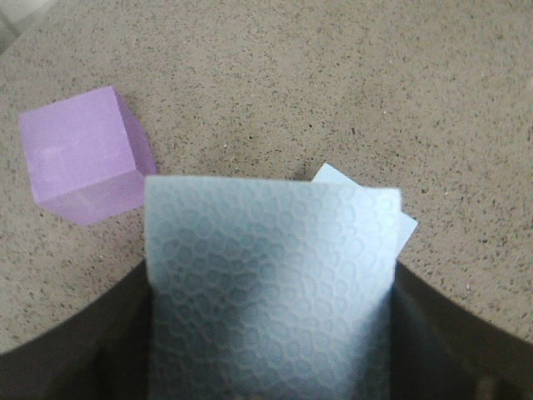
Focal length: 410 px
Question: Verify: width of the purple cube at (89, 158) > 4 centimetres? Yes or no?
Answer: Yes.

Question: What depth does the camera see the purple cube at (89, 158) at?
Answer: 23.7 centimetres.

